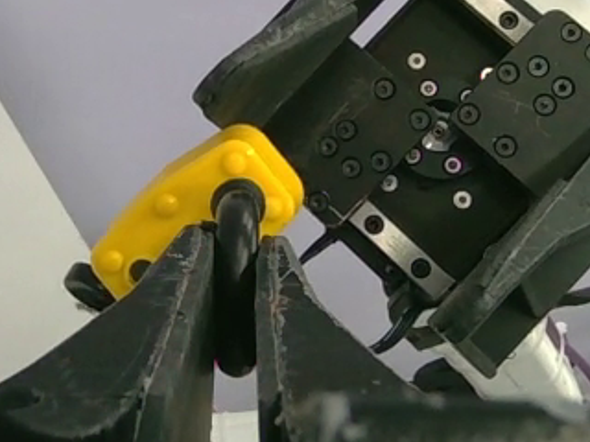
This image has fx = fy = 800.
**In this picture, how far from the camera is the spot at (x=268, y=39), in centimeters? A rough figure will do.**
About 19 cm

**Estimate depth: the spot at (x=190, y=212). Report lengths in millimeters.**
About 167 mm

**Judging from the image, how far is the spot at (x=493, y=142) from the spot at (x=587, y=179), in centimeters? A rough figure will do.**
About 3 cm

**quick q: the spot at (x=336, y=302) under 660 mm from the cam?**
No

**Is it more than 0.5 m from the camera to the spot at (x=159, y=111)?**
Yes

